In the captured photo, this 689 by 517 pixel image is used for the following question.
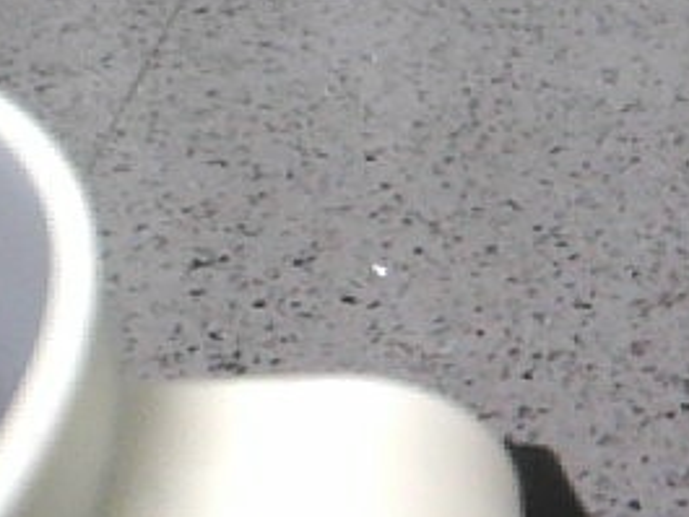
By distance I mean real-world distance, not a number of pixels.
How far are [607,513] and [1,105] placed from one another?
0.109 metres

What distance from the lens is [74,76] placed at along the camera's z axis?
276 mm

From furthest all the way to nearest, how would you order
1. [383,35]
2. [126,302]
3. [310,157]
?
[383,35], [310,157], [126,302]

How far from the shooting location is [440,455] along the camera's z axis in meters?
0.083

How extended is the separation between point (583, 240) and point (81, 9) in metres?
0.143

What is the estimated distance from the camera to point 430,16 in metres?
0.285

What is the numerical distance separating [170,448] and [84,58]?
213 mm

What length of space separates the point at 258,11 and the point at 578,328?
5.13 inches

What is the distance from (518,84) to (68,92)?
93 millimetres

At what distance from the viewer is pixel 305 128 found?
25.4cm

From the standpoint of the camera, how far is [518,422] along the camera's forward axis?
0.185m

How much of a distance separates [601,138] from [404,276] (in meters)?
0.054

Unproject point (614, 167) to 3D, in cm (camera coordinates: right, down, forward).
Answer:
(5.0, -1.7, 23.3)

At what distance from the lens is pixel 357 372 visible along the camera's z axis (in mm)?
197

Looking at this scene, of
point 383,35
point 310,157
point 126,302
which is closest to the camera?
point 126,302

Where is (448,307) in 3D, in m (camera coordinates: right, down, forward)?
(0.017, 0.008, 0.206)

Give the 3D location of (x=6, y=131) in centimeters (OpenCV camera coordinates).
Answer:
(-2.2, -0.9, 8.8)

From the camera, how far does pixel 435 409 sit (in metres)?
0.085

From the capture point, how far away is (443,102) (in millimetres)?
256

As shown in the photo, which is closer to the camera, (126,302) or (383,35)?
(126,302)

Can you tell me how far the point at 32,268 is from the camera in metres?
0.093
